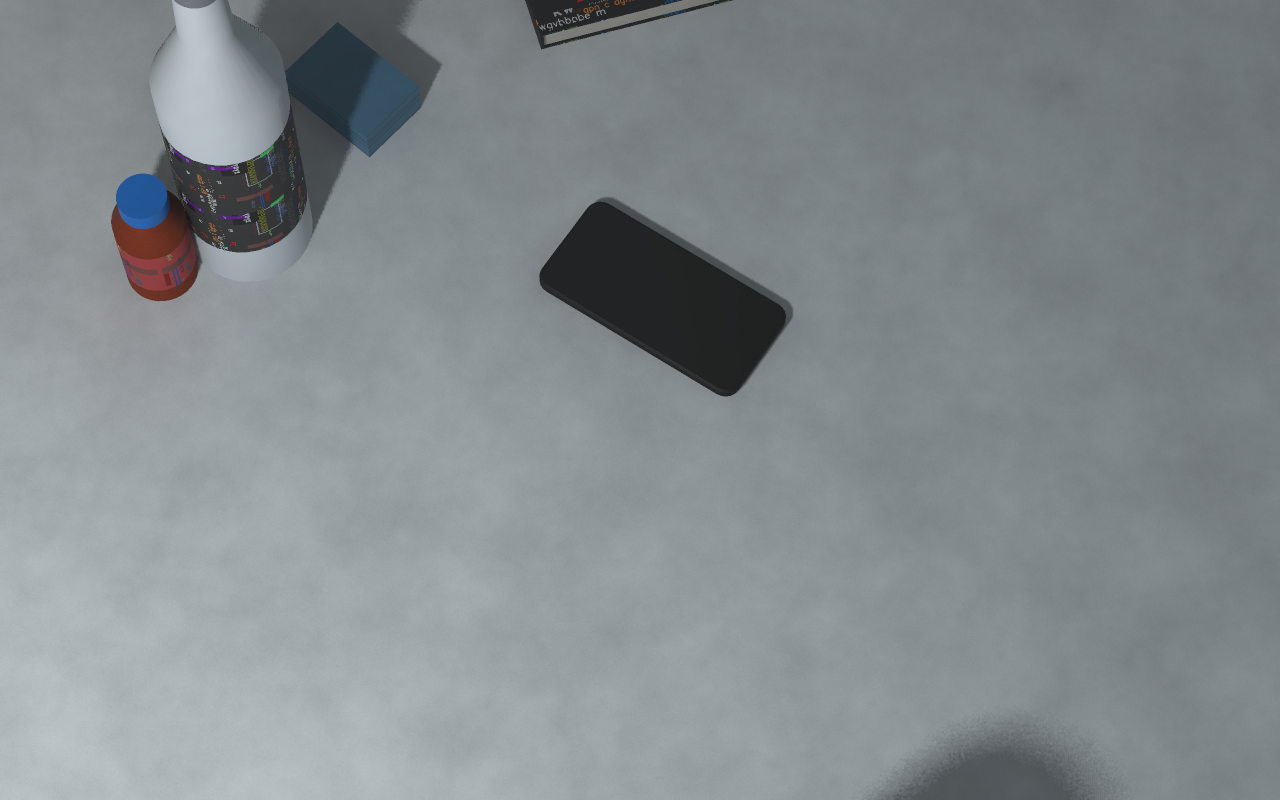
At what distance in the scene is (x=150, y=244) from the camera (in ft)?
6.244

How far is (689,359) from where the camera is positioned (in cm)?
194.5

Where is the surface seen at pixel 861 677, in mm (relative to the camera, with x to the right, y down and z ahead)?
(129, 161, 1872)

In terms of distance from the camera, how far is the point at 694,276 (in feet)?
6.455

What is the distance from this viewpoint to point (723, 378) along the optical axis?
6.364 ft

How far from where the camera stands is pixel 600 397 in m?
1.943

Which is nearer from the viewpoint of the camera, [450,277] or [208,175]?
[208,175]

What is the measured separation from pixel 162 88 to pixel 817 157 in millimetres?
433

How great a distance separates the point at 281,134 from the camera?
1846 mm

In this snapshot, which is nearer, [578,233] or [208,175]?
[208,175]

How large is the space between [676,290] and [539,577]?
7.92 inches

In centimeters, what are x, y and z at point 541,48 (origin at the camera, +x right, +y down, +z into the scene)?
(-6.2, -22.2, 204.0)

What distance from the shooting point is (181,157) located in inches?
72.60

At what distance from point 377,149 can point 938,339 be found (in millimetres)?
369

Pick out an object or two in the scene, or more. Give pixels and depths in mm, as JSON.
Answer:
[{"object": "bottle", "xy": [153, 239], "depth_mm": 1901}, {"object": "block", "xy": [353, 89], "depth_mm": 1997}]

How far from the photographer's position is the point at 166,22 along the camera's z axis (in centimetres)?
204.8

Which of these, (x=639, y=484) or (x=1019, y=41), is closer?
(x=639, y=484)

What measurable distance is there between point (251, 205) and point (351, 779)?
339mm
